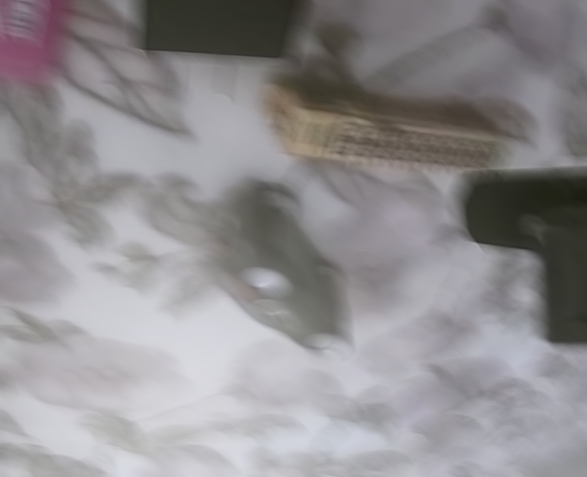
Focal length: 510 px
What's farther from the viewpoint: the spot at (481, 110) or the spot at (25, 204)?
The spot at (481, 110).
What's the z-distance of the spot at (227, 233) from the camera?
14.7 centimeters.
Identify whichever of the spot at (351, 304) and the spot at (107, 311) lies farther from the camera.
The spot at (351, 304).
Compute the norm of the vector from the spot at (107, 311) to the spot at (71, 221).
4.4 centimeters.
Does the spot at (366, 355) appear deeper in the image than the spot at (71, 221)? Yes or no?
Yes.
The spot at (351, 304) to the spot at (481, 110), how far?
9.6 centimeters.
